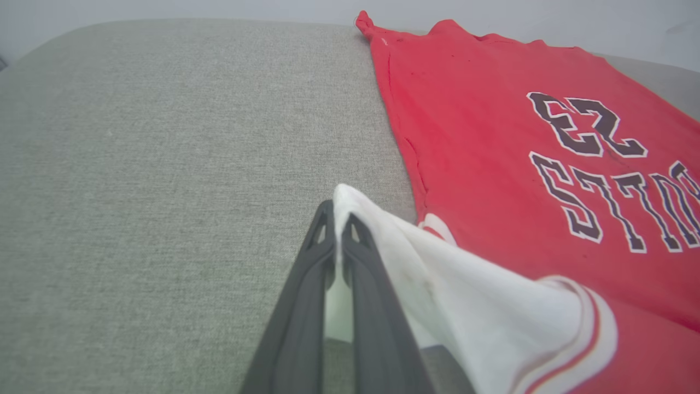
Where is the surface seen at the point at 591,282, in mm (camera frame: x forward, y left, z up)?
(144, -137, -52)

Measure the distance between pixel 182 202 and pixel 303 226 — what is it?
0.074 m

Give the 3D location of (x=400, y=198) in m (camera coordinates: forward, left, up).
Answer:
(0.170, -0.033, -0.006)

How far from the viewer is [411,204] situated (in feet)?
0.551

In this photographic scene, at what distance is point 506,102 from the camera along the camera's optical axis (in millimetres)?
242

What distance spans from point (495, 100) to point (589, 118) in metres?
0.091

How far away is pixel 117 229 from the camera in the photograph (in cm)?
14.6

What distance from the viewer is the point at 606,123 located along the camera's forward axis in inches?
9.42

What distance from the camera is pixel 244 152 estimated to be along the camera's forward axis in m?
0.182

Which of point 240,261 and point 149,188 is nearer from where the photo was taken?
point 240,261

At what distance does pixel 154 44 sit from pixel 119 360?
302mm

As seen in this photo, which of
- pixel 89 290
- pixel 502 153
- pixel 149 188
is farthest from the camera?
pixel 502 153

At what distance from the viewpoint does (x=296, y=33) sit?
0.309 metres

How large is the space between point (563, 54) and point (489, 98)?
20.1 centimetres

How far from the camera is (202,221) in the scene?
0.152 metres

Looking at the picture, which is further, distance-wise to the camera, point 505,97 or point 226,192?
point 505,97

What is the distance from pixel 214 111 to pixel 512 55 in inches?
13.20

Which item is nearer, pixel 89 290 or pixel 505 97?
pixel 89 290

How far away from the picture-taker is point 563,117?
0.236 m

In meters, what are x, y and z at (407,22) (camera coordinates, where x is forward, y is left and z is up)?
(0.515, -0.115, 0.325)

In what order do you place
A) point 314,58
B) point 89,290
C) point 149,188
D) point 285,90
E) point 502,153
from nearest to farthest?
1. point 89,290
2. point 149,188
3. point 502,153
4. point 285,90
5. point 314,58

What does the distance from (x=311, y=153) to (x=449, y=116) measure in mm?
120

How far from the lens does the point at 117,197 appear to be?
0.516 feet
